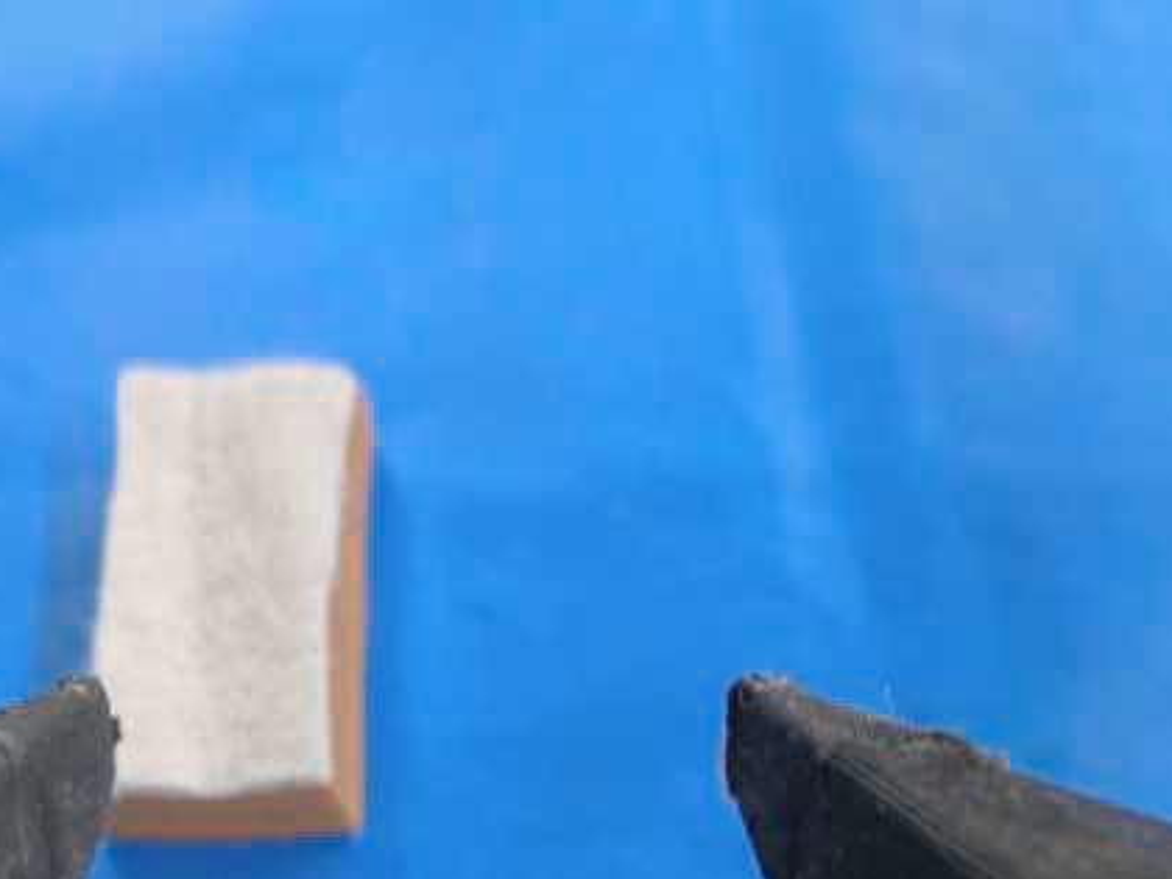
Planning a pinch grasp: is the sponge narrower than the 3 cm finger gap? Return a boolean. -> False
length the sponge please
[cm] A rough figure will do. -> 11
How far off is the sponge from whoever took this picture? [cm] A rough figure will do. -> 39
